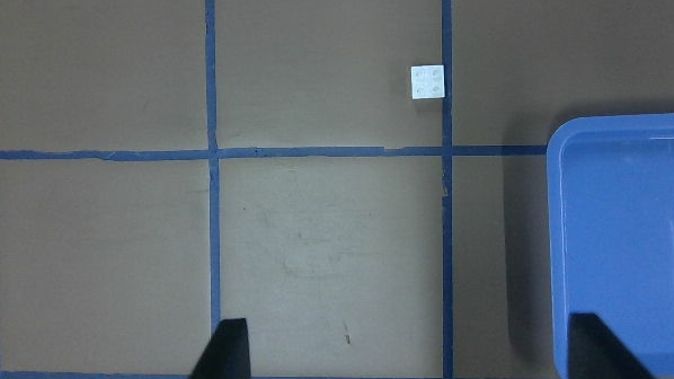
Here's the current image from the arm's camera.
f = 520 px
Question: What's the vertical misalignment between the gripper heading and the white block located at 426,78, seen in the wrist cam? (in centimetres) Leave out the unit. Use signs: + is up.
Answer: 7.7

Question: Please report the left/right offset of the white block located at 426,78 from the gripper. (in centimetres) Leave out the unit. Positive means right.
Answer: 4.6

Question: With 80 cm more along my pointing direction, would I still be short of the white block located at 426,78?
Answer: No

